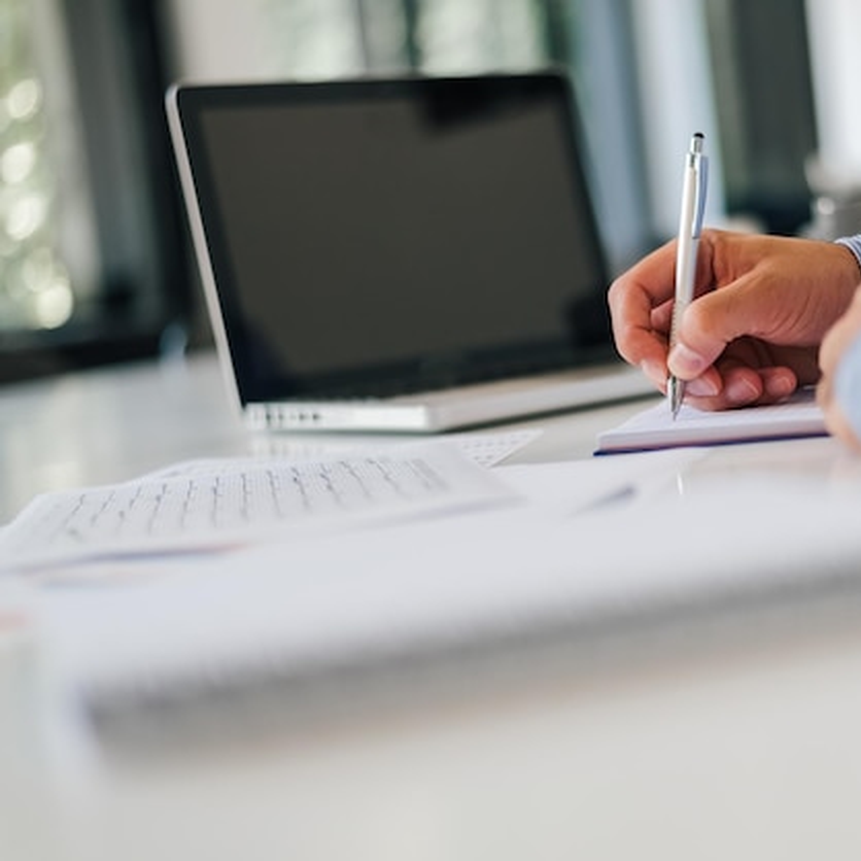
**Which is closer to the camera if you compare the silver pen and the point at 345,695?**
point at 345,695

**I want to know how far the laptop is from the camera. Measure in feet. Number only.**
5.2

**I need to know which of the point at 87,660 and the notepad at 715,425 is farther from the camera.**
notepad at 715,425

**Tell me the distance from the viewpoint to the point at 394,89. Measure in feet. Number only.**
5.3

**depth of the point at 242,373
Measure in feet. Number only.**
4.9

